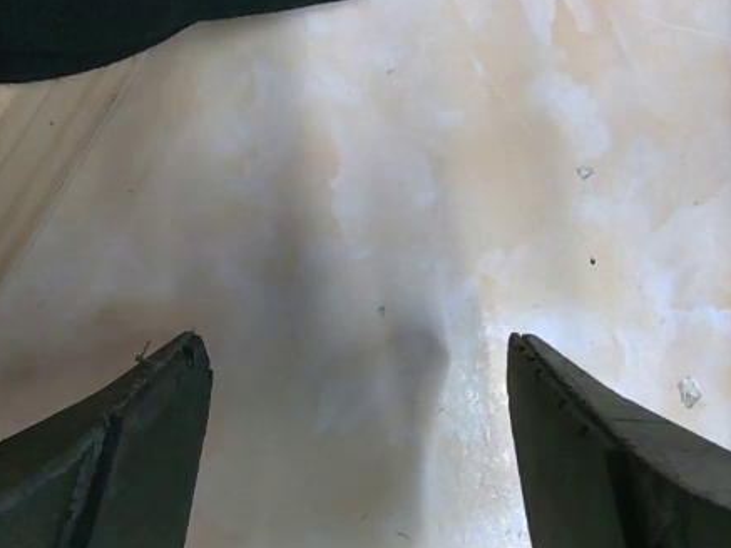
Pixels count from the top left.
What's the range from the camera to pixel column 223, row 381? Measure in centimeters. 15.9 centimeters
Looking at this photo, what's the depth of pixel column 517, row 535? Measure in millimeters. 172 millimeters
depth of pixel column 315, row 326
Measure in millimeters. 165 millimeters
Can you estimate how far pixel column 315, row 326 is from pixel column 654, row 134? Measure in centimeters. 10.3 centimeters
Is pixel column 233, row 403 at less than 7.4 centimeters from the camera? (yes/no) no
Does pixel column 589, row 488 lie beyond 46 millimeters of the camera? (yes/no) yes
